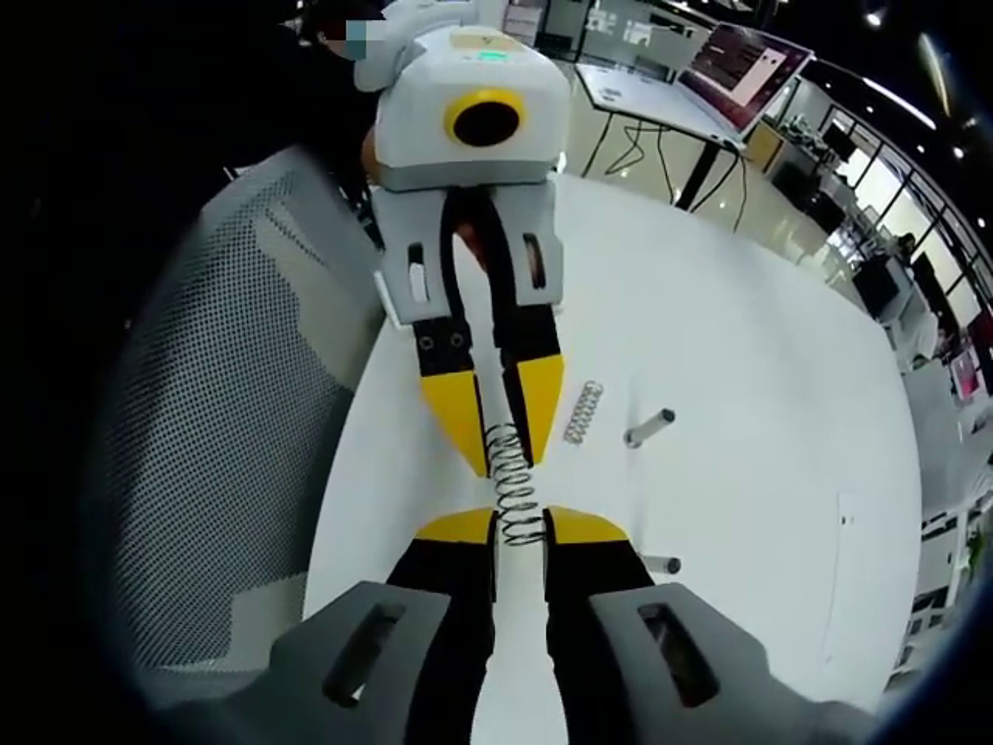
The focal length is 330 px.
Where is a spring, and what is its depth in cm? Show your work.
Location: (584, 410)
Edge pixels: (571, 443), (595, 382)
Size in the image = sqrt((595 - 571)^2 + (443 - 382)^2) = 66 px
Actual size: about 5.3 cm
Depth = focal length * actual size / size in the image = 330 * 5.3 / 66 = 26.5 cm
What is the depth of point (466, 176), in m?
0.111
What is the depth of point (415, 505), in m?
0.212
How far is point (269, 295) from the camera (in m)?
0.188
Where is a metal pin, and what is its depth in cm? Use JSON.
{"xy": [636, 435], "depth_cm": 23.9}
